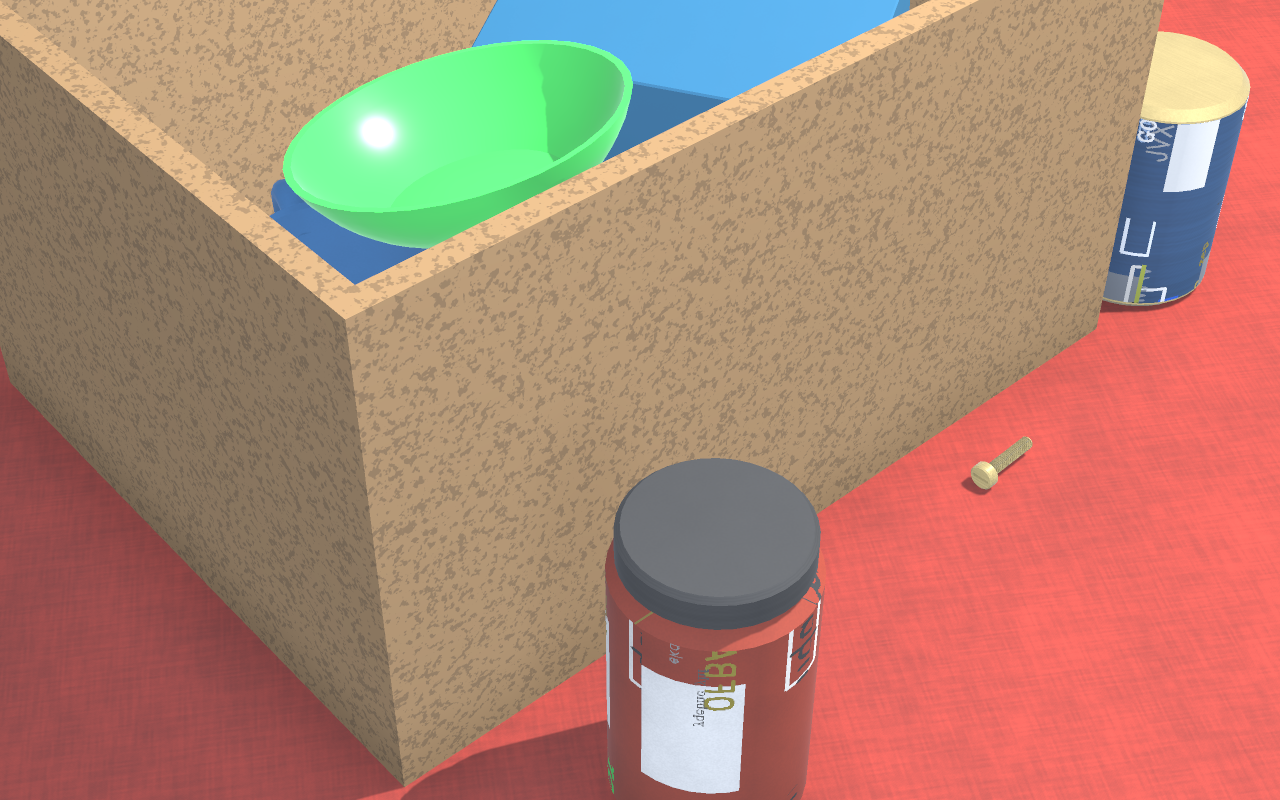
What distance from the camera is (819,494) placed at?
80.5 cm

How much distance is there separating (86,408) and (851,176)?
0.333 metres

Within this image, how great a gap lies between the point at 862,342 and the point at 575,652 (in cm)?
16.6

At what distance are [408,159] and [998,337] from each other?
0.271m

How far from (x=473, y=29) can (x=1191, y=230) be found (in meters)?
0.354

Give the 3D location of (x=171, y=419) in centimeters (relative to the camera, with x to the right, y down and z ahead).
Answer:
(-17.5, 0.7, 72.1)

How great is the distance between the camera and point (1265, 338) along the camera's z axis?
2.950 ft

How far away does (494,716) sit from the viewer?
0.722m

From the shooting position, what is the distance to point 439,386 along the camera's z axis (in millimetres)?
603

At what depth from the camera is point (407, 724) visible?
686mm

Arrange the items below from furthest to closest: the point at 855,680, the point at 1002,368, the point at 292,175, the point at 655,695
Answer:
the point at 1002,368
the point at 855,680
the point at 292,175
the point at 655,695

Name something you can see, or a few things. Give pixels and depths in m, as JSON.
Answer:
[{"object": "bolt", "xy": [991, 470], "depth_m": 0.817}]

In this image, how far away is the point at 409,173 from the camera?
0.744m

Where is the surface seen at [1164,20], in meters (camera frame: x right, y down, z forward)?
(0.303, -0.219, 1.114)

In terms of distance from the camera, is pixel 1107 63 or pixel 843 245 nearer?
pixel 843 245

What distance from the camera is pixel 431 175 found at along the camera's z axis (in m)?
0.744

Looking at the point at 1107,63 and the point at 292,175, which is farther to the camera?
the point at 1107,63

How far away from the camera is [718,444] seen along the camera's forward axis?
2.399 feet
